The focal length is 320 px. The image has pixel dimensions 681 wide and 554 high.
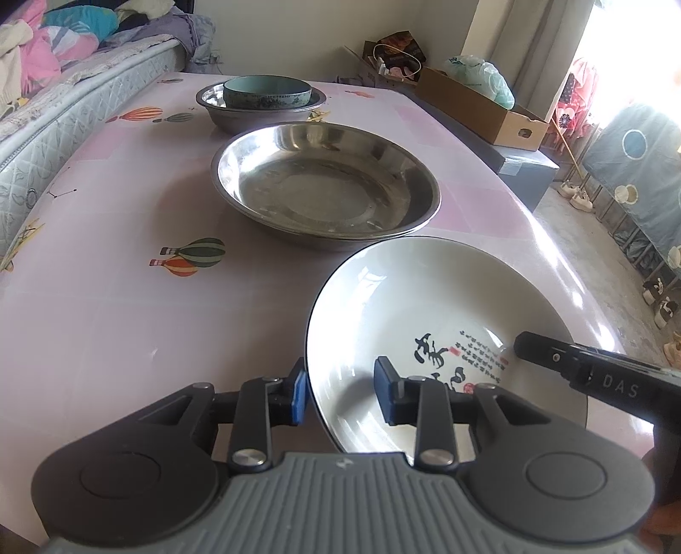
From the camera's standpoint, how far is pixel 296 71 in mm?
1556

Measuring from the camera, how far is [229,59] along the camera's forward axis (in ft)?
4.623

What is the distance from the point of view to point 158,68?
0.935 metres

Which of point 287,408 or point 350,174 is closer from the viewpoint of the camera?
point 287,408

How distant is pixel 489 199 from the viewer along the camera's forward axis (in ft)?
1.168

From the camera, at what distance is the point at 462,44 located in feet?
3.492

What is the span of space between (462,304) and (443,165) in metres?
0.258

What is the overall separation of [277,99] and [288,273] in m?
0.227

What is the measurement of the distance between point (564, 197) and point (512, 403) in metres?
2.339

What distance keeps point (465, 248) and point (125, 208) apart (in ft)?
0.932

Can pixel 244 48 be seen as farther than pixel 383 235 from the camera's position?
Yes

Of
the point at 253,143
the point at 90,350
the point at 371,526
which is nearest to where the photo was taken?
the point at 371,526

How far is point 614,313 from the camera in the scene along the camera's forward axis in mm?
1083

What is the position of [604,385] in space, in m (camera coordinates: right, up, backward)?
(0.136, -0.049, -0.118)

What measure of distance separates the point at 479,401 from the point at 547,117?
4.850 ft

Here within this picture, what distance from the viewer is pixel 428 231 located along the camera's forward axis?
281 mm

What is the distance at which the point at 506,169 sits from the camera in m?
0.757

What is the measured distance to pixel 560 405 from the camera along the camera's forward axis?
0.508ft

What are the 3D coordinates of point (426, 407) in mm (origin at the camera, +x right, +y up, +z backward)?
(23, -32, -82)

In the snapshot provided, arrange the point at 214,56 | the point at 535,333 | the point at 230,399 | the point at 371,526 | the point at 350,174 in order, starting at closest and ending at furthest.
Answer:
the point at 371,526, the point at 230,399, the point at 535,333, the point at 350,174, the point at 214,56

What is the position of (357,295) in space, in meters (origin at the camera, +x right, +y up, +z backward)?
(0.008, -0.003, -0.183)

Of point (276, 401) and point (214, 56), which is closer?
point (276, 401)

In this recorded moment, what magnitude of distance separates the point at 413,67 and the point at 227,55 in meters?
1.075
